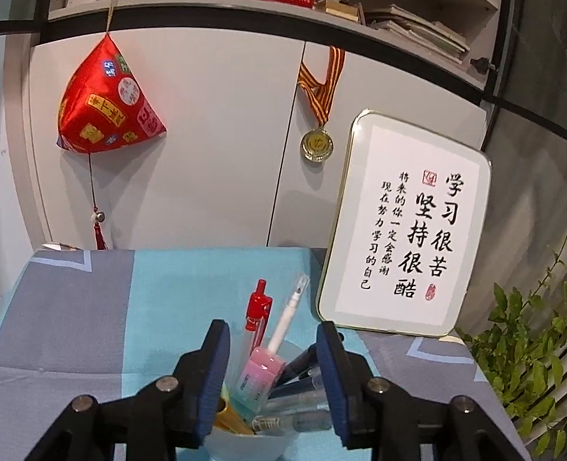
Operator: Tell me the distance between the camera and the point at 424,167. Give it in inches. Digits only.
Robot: 11.5
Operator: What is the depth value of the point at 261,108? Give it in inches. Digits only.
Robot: 19.5
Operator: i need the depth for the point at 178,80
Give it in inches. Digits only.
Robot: 16.9
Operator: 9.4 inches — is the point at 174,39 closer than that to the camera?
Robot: No.
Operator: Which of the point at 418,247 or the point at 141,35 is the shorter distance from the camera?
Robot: point at 418,247
